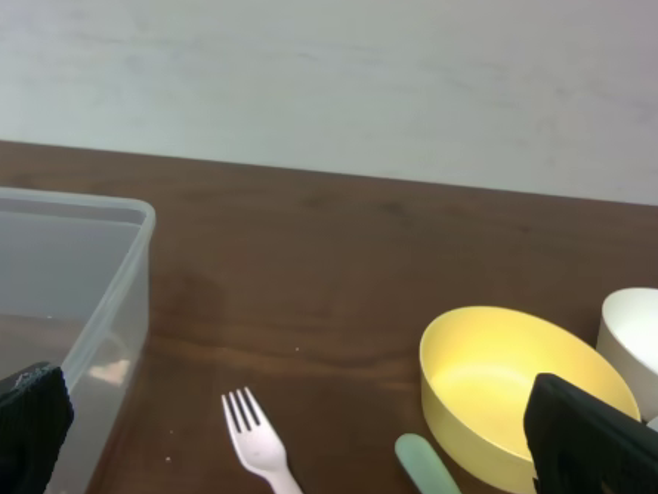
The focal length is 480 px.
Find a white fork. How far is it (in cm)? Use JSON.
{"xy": [259, 448], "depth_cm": 27.2}
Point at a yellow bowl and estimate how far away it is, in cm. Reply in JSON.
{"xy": [490, 346], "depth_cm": 33.3}
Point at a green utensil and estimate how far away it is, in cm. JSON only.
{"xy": [431, 476], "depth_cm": 26.4}
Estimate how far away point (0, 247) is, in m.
0.32
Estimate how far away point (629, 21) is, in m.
0.51
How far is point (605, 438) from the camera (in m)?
0.07
